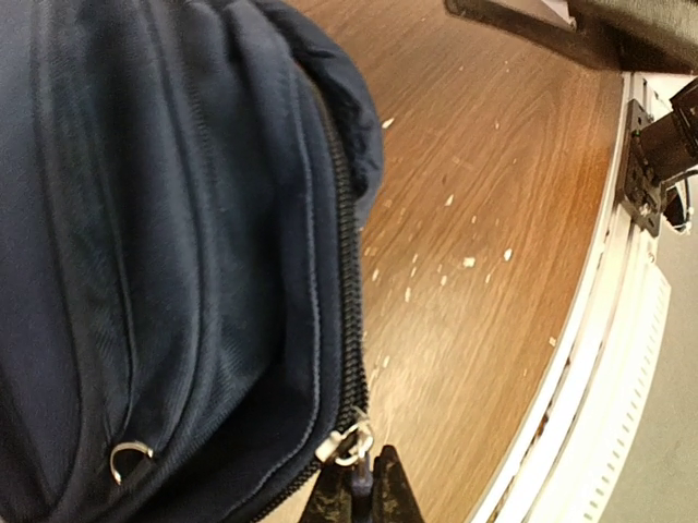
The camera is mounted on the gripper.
Pixel 168,388 is further than pixel 378,485 by how much?
=> 1.0 in
Am I right that pixel 616,266 is closer to the camera than pixel 401,329, or not?
=> No
Report the depth value at pixel 602,367.
=> 9.3 in
Less than 4 in between the lens and pixel 540,381?
=> No
Can you tell how far pixel 620,266 is from the camera?
=> 10.5 in
